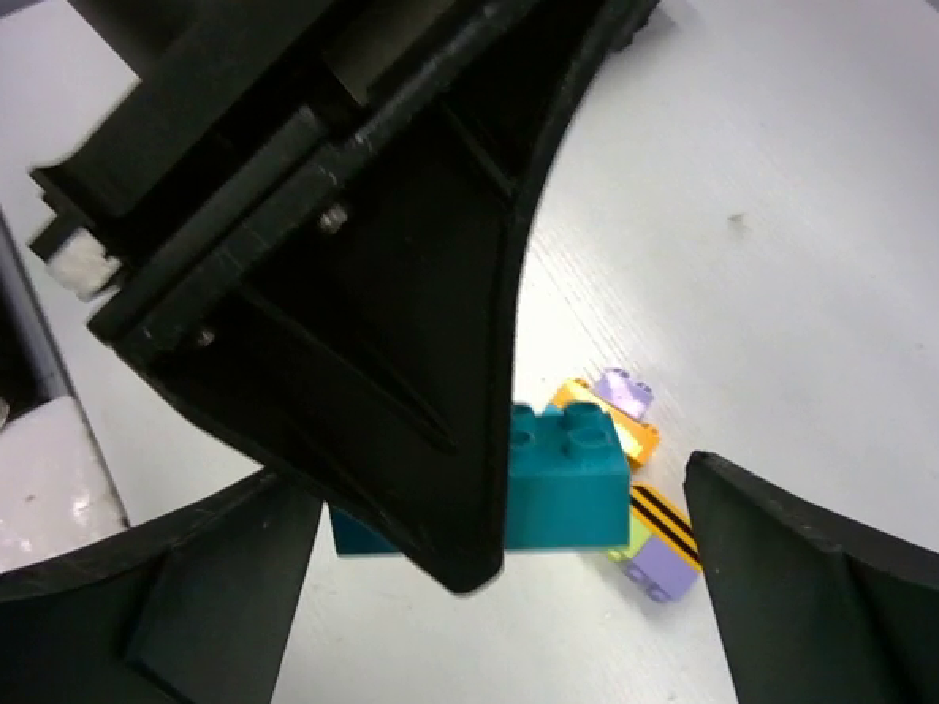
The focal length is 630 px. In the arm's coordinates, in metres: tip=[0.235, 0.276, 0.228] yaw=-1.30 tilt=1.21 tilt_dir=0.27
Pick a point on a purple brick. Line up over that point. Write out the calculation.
Purple brick: pixel (627, 394)
Where the gripper would land: (501, 464)
Gap right in the image: about 0.068 m
Gap up in the image: about 0.082 m
Image right, in the arm's axes = (cos(yaw), sin(yaw)) = (cos(-1.30), sin(-1.30)) = (0.267, -0.964)
Image up, in the arm's axes = (-sin(yaw), cos(yaw)) = (0.964, 0.267)
Move = gap right * image right + gap up * image up = 0.068 * (0.267, -0.964) + 0.082 * (0.964, 0.267) = (0.097, -0.044) m
Target = tip + move = (0.235, 0.276) + (0.097, -0.044) = (0.332, 0.232) m
Length of the move = sqrt(0.097^2 + (-0.044)^2) = 0.107 m
Lined up to begin with (within 0.02 m)? 0.107 >= 0.02, so no
